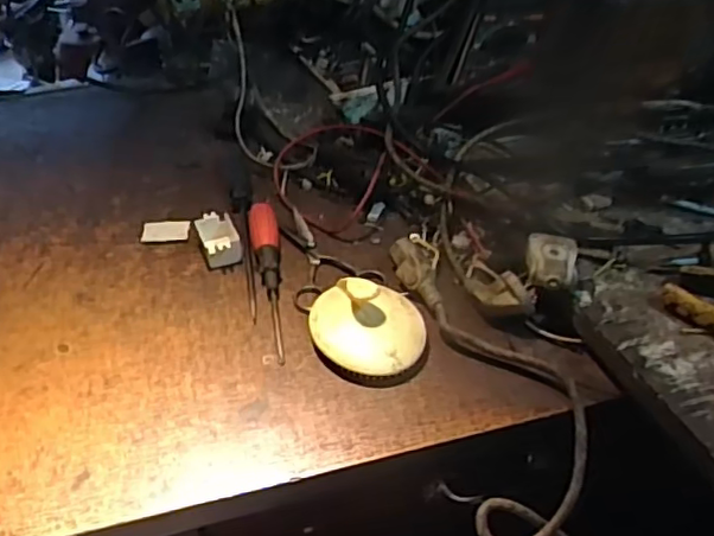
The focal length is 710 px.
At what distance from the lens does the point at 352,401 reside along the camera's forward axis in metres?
0.473

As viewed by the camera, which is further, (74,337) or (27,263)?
(27,263)

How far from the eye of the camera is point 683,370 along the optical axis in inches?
18.55

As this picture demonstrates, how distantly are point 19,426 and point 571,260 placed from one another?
15.43 inches

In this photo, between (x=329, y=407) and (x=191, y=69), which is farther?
(x=191, y=69)

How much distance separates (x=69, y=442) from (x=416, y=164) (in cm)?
40.3

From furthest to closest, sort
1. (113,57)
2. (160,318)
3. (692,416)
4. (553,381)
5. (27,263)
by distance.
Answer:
1. (113,57)
2. (27,263)
3. (160,318)
4. (553,381)
5. (692,416)

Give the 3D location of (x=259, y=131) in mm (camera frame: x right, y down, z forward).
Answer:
(-105, -147, 769)

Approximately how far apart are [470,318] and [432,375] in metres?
0.068

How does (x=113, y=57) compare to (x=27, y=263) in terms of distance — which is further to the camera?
(x=113, y=57)

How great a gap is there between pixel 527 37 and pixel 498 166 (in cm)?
16.6

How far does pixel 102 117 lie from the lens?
83.1cm

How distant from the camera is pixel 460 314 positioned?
1.774 feet

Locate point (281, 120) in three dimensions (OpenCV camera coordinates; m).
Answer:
(-0.083, -0.163, 0.790)

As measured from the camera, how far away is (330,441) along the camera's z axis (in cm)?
44.4

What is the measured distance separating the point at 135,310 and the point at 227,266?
0.082 m

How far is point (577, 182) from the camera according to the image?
620mm

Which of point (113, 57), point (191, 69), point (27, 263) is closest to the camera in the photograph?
point (27, 263)

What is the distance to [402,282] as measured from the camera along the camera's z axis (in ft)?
1.850

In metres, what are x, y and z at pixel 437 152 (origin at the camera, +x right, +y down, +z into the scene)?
(0.080, -0.116, 0.715)

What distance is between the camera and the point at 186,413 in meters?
0.464

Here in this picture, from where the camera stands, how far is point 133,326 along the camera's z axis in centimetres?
53.1

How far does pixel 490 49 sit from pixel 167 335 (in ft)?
1.451
